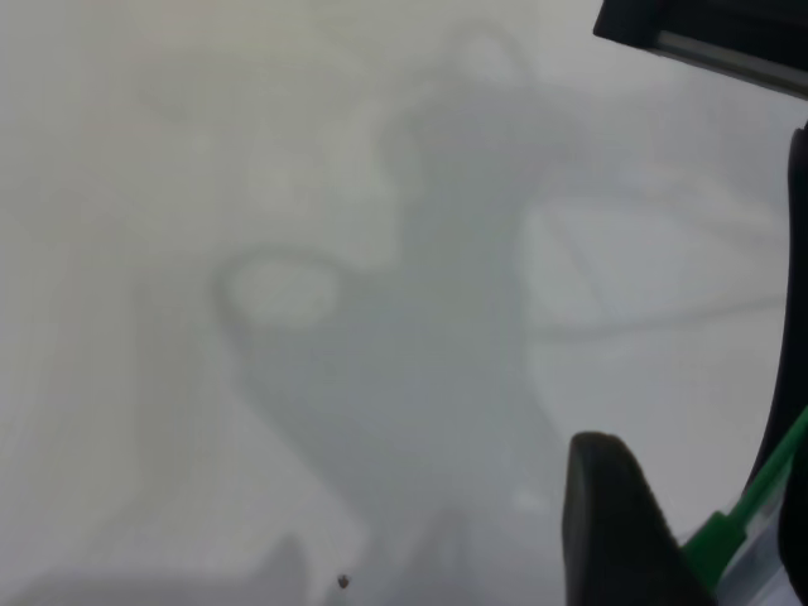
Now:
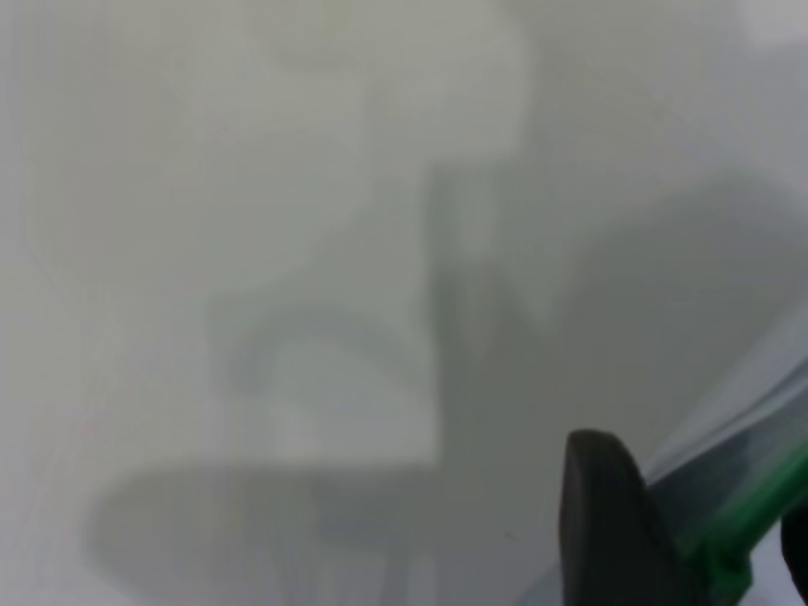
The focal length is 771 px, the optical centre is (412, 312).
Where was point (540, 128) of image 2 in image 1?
[231, 319]
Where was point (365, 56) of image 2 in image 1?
[77, 270]
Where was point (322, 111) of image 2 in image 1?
[36, 321]
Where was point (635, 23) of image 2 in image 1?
[310, 228]
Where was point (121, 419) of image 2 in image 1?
out of view
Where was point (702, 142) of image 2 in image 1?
[364, 320]
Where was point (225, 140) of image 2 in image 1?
out of view
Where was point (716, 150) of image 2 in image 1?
[375, 326]
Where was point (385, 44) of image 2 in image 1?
[95, 259]
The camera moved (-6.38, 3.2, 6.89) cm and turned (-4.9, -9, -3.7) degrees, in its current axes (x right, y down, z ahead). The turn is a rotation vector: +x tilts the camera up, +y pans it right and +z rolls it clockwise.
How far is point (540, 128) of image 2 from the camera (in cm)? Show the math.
In image 1: (231, 319)
Lens distortion: small
With the camera's turn undone = (231, 319) rotated by (4.9, 9, 3.7) degrees = (357, 246)
Shift in x = 357 - 540 = -183 px
Pixels from centre = 357 - 412 = -55 px
Depth = (focal length × move right - pixels from centre × move ahead) / shift = (771 × (-6.38) - (-55) × 6.89) / (-183) = (-4918.98 - (-378.95)) / (-183) = -4540.03 / (-183) = 24.8 cm
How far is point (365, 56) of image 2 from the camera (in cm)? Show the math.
In image 1: (77, 270)
Lens distortion: small
With the camera's turn undone = (77, 270) rotated by (4.9, 9, 3.7) degrees = (216, 190)
Shift in x = 216 - 365 = -149 px
Pixels from centre = 216 - 412 = -196 px
Depth = (focal length × move right - pixels from centre × move ahead) / shift = (771 × (-6.38) - (-196) × 6.89) / (-149) = (-4918.98 - (-1350.44)) / (-149) = -3568.54 / (-149) = 23.9 cm
